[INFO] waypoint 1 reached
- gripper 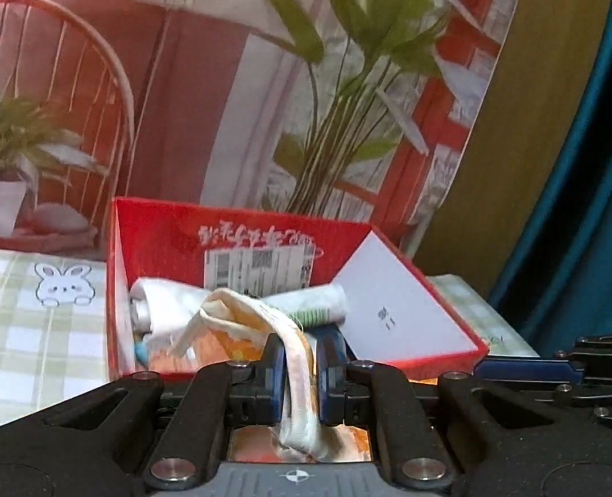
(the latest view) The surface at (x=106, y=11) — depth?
40.1 centimeters.

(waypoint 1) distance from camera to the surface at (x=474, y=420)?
7.3 centimeters.

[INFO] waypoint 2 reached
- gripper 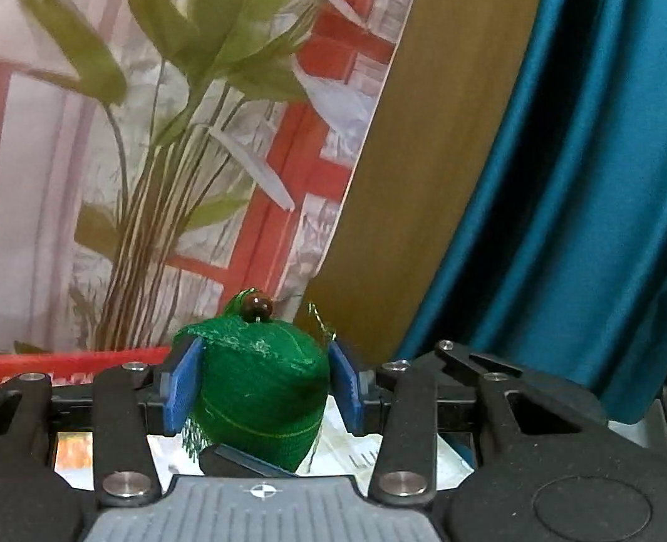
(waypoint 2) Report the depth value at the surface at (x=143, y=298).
50.9 centimeters.

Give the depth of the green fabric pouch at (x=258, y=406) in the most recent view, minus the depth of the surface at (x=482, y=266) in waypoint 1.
-69.3 centimeters.

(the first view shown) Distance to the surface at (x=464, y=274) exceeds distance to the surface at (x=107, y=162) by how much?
32.2 centimeters.

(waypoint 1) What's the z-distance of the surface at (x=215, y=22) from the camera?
45.2 centimeters.

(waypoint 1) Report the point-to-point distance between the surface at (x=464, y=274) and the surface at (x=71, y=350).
72.3 centimeters.

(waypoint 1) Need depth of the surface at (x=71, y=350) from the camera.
35.2 centimeters.

